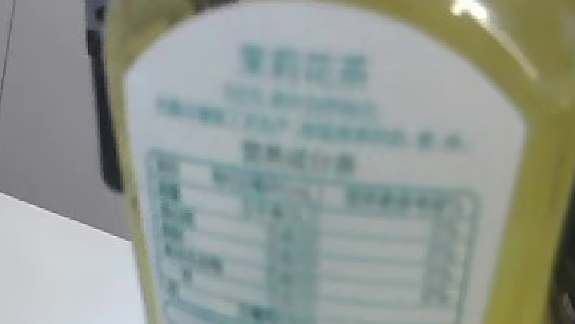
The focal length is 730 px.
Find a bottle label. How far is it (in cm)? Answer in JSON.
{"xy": [326, 161], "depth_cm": 7.2}
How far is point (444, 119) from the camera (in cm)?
7.0
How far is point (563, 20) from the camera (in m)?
0.073
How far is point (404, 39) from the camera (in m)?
0.067
